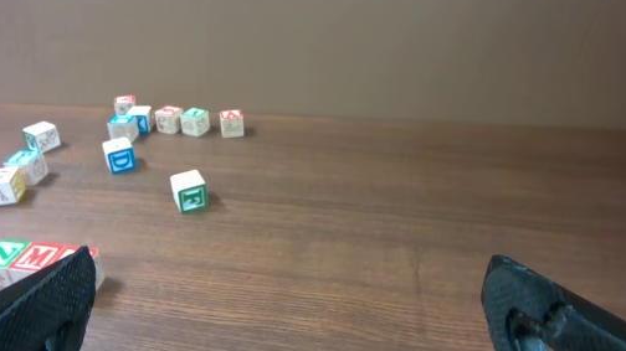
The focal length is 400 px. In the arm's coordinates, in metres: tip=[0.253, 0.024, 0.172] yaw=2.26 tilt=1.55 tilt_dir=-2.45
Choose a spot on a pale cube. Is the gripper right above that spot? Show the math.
Pale cube: pixel (1, 182)
Where the gripper would land: below the image
Gap right in the image ≈ -0.299 m
Gap up in the image ≈ 0.277 m
Image right, in the arm's axes = (cos(yaw), sin(yaw)) = (cos(2.26), sin(2.26)) = (-0.636, 0.772)
Image up, in the arm's axes = (-sin(yaw), cos(yaw)) = (-0.772, -0.636)
Move = gap right · image right + gap up · image up = -0.299 · (-0.636, 0.772) + 0.277 · (-0.772, -0.636) = (-0.024, -0.407) m
Target = tip + move = (0.253, 0.024) + (-0.024, -0.407) = (0.229, -0.383) m
Length of the move = √((-0.024)² + (-0.407)²) = 0.408 m
Lined up (within 0.02 m)? 0.408 ≥ 0.02, so no
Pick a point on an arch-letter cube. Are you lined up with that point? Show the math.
Arch-letter cube: pixel (189, 189)
Where the gripper would land: below the image
Gap right in the image ≈ -0.101 m
Gap up in the image ≈ 0.269 m
Image right, in the arm's axes = (cos(yaw), sin(yaw)) = (cos(2.26), sin(2.26)) = (-0.636, 0.772)
Image up, in the arm's axes = (-sin(yaw), cos(yaw)) = (-0.772, -0.636)
Move = gap right · image right + gap up · image up = -0.101 · (-0.636, 0.772) + 0.269 · (-0.772, -0.636) = (-0.143, -0.249) m
Target = tip + move = (0.253, 0.024) + (-0.143, -0.249) = (0.110, -0.225) m
Length of the move = √((-0.143)² + (-0.249)²) = 0.287 m
Lined up (within 0.02 m)? 0.287 ≥ 0.02, so no
